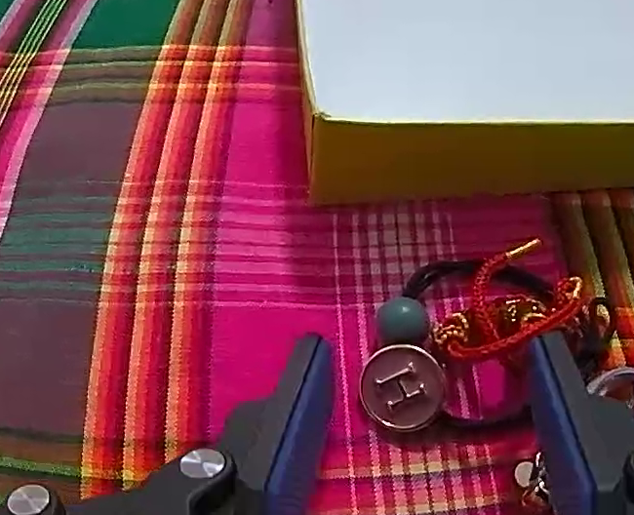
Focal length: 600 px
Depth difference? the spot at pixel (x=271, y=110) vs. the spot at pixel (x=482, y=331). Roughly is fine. About 2 in
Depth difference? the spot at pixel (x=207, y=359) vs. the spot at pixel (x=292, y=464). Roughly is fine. About 2 in
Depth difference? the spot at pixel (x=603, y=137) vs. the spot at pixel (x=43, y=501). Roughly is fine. About 3 in
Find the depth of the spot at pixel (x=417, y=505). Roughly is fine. About 5 in
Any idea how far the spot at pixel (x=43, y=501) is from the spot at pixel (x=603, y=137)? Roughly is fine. About 6 in
